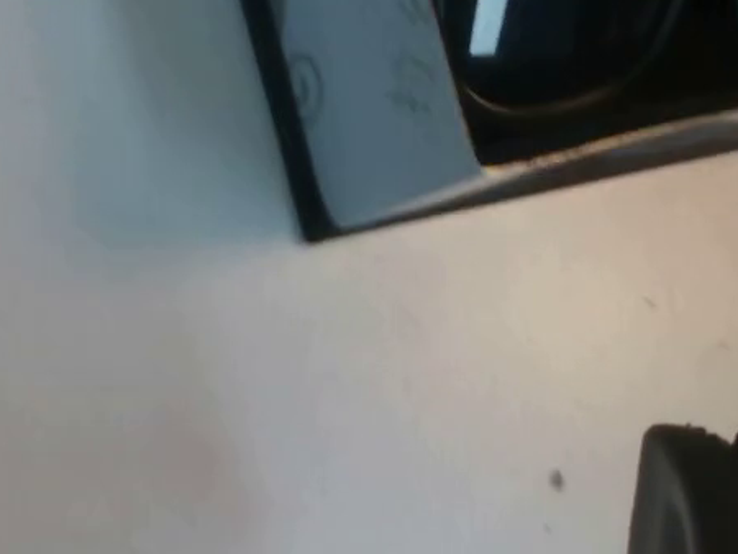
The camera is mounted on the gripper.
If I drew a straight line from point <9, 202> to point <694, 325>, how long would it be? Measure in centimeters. approx. 14.8 centimeters
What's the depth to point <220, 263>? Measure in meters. approx. 0.161 meters
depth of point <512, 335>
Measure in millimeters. approx. 191 millimeters
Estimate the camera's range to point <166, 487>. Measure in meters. approx. 0.148 meters
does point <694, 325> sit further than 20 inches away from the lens no
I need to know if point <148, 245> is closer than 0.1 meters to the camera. no
